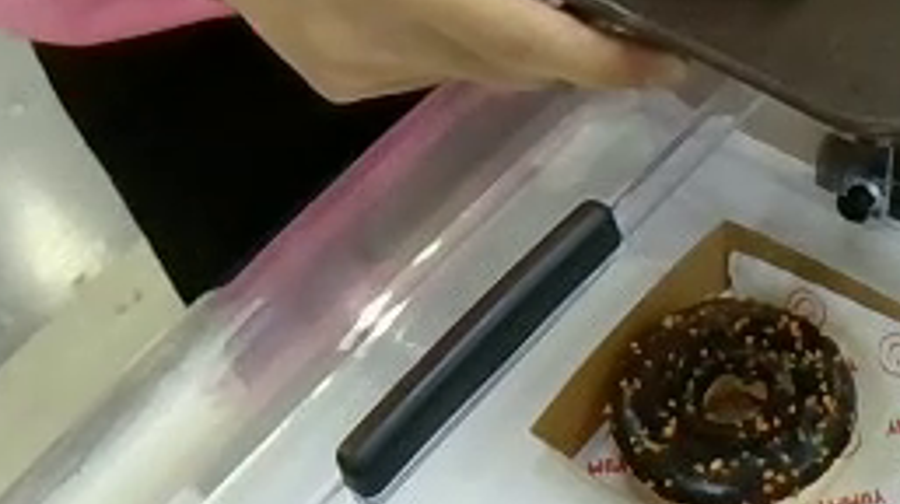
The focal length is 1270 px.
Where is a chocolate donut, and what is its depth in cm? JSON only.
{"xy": [733, 393], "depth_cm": 48.2}
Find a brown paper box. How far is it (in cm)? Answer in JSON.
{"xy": [695, 278], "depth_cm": 51.4}
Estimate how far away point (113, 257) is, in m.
1.875
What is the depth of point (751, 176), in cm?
54.8
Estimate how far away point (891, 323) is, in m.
0.497
